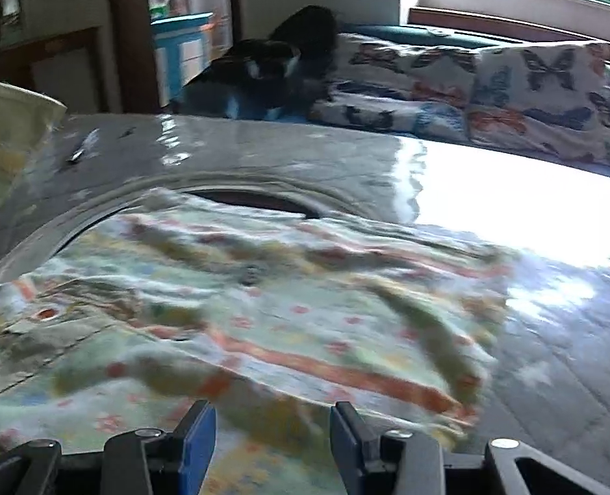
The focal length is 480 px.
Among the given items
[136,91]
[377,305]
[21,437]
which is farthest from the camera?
[136,91]

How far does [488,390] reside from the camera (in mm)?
236

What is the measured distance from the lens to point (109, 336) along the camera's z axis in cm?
24.7

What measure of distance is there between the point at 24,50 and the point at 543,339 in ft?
9.66

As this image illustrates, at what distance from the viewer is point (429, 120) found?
67.16 inches

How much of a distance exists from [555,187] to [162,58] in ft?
10.74

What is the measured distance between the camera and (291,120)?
1840 millimetres

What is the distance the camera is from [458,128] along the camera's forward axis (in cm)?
171.5

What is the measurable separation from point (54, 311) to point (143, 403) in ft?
0.41

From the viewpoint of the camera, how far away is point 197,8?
4.07 metres

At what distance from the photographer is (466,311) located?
280 millimetres

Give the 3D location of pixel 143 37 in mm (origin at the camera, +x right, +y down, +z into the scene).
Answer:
(-951, -1300, 2627)

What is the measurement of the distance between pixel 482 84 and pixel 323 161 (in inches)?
58.03

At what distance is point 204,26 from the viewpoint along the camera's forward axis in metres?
3.59

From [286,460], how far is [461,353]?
0.368 ft

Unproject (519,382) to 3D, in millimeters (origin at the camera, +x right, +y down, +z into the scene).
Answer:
(120, 72, 241)

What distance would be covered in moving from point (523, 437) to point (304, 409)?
0.365ft

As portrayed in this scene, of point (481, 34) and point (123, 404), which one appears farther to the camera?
point (481, 34)

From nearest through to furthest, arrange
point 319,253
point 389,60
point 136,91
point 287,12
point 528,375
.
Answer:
point 528,375, point 319,253, point 389,60, point 287,12, point 136,91

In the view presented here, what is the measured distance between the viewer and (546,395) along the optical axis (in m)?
0.23

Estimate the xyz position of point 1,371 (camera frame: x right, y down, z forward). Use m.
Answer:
(-0.168, 0.066, 0.223)

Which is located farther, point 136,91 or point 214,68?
point 136,91
